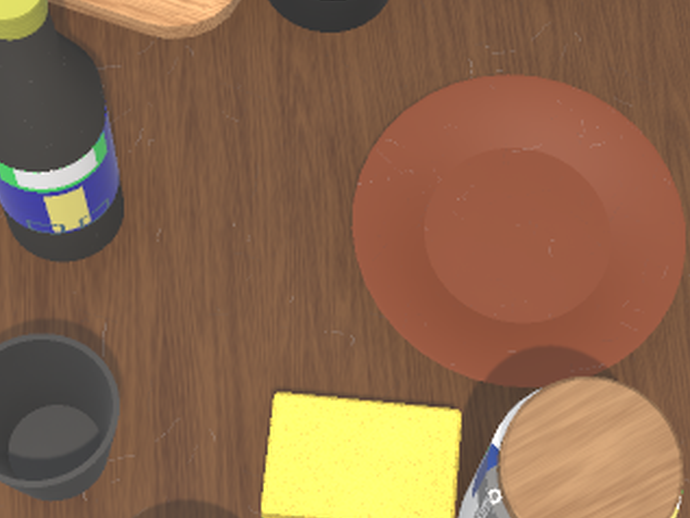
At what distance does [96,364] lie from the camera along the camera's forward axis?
80.1 cm

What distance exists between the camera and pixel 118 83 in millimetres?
936

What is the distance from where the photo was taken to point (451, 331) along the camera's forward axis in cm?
88.1

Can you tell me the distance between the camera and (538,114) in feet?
3.049

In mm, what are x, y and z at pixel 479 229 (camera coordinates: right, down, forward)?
(73, -16, 911)

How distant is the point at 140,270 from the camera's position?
0.898 meters

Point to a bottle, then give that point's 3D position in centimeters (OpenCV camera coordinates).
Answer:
(40,118), at (-13.2, -6.1, 75.5)

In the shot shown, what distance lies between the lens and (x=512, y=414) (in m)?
0.747

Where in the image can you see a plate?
(519,231)

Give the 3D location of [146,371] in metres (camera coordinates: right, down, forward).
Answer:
(-0.100, 0.057, 0.879)

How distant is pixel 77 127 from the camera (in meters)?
0.769

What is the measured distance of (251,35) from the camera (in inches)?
37.41
